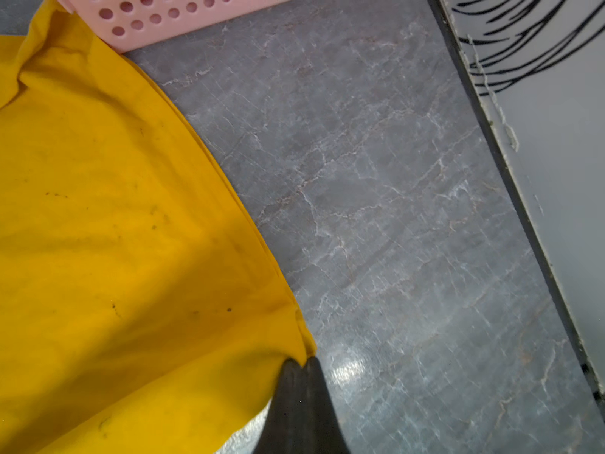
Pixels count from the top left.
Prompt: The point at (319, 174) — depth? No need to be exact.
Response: The image puts the point at (319, 174) at a depth of 0.23 m.

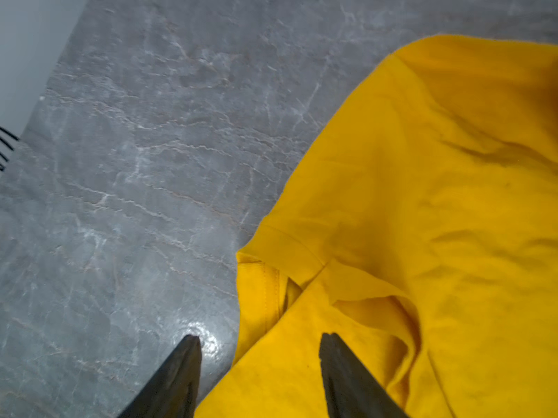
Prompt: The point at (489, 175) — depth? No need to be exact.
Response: The image puts the point at (489, 175) at a depth of 0.14 m.

